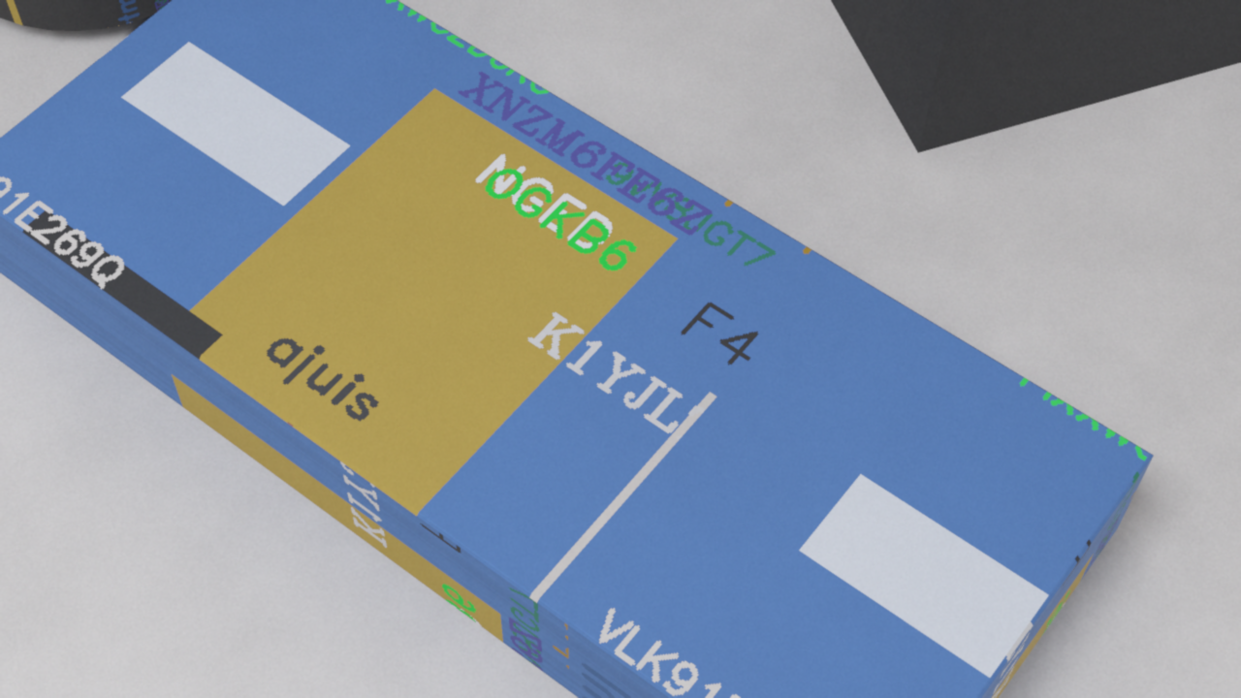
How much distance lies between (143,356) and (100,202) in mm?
36

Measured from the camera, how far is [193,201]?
420 millimetres

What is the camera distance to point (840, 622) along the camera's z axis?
36.4cm

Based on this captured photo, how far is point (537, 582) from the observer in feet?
1.208

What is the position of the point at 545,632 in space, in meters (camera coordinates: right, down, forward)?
(-0.015, 0.057, 0.376)

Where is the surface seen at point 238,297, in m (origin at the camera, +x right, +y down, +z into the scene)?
(-0.083, -0.011, 0.405)

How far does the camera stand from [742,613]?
36.5 centimetres

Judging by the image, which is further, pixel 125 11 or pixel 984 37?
pixel 125 11

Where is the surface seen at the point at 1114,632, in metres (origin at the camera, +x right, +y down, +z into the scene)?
(0.106, 0.061, 0.401)

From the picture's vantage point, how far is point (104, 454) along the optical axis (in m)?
0.423

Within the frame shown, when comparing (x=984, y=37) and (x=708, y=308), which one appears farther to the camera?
(x=984, y=37)

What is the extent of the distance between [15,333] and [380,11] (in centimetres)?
11.6

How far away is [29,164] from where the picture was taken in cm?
42.5

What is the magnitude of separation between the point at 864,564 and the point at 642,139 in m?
0.149

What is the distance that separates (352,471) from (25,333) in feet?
0.351

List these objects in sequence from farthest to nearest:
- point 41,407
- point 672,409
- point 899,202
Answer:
point 899,202 → point 41,407 → point 672,409

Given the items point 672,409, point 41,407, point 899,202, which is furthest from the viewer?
point 899,202

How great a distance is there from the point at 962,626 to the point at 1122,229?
0.141 m

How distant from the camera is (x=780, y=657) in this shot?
0.360m

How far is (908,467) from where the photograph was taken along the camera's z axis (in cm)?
38.4

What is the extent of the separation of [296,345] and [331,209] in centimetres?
3.7

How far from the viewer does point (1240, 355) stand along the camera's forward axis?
441 millimetres

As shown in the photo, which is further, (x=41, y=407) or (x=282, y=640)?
(x=41, y=407)
